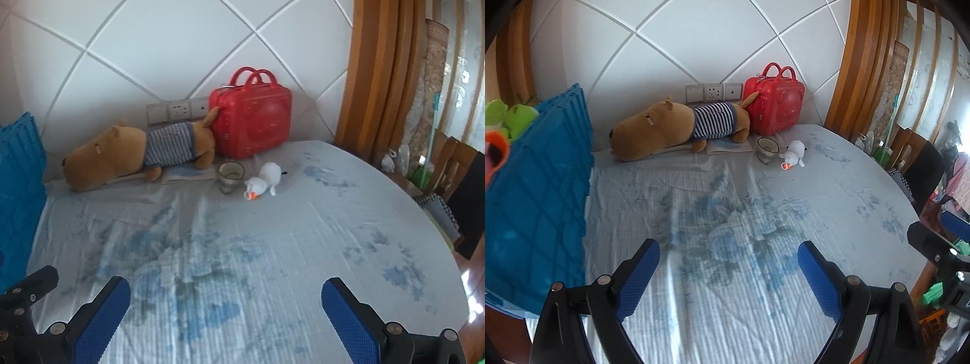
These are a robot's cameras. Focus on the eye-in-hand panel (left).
The red toy suitcase at 249,124 is at a depth of 68 centimeters.
For the striped shirt at 171,145, the width is 15 centimeters.
In camera coordinates, the striped shirt at 171,145 has a depth of 66 centimeters.
